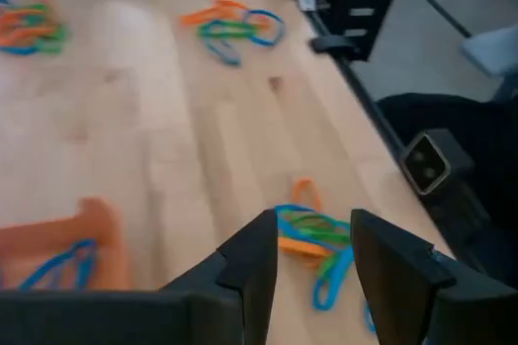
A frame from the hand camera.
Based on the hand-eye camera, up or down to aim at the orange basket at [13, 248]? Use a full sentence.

To line up on the orange basket, the camera view shows the gripper should go down.

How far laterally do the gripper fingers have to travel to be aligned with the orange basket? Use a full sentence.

Compared with the fingertips, the orange basket sits off to the side by 7.5 inches left.

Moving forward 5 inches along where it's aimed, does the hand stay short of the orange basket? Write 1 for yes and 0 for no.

0

